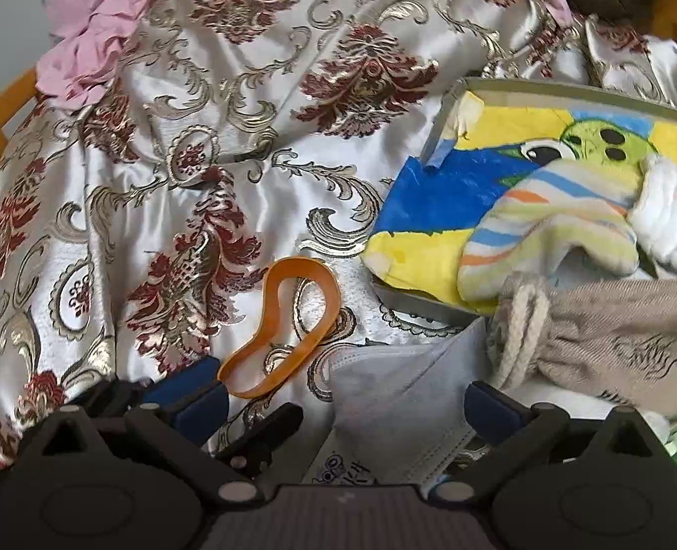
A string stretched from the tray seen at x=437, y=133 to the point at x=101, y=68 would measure 22.2 inches.
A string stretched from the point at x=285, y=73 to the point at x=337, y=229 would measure 8.7 inches.
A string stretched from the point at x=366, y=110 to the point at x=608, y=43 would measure 14.7 inches.
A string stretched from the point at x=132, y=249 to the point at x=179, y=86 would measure 8.2 inches.
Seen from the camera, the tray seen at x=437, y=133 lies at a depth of 11.3 inches.
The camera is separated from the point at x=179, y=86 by 14.5 inches.
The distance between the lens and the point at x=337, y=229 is 10.9 inches.
